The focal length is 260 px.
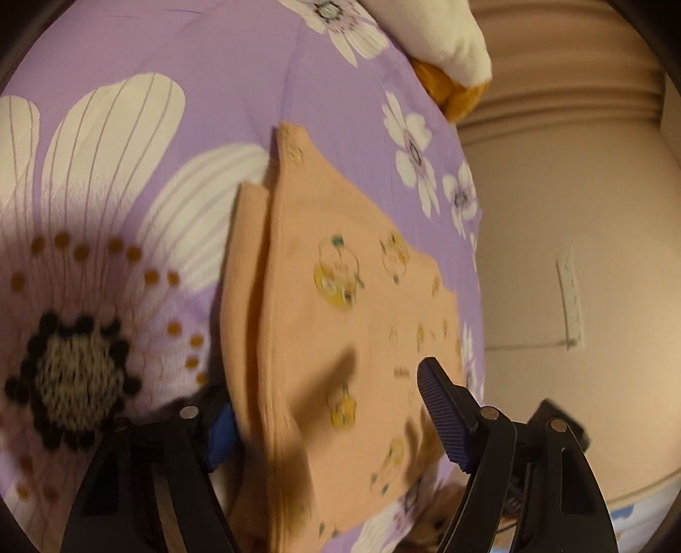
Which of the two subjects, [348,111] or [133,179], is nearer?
[133,179]

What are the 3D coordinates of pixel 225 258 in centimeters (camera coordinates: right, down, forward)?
(-4.4, -1.2, 9.4)

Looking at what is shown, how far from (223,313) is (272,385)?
0.096 ft

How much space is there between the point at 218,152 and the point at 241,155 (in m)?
0.01

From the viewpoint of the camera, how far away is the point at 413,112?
388mm

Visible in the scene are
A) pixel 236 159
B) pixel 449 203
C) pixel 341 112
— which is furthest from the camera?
pixel 449 203

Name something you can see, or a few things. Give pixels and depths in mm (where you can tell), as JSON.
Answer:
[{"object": "beige wall", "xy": [574, 212]}, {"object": "garment", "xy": [340, 319], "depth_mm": 131}]

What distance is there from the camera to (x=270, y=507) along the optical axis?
6.8 centimetres

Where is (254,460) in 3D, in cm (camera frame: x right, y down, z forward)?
(-2.9, 5.8, 7.3)

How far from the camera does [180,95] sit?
7.5cm

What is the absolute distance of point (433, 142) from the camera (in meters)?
0.45

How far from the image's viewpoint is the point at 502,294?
3.517ft

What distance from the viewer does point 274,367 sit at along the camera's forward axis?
3.30 inches

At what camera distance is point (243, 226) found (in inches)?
3.65

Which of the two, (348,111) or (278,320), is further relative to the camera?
(348,111)

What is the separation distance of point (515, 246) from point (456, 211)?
0.73 meters

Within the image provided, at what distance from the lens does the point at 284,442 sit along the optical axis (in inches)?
3.09

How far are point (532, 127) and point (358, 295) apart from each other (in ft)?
5.67
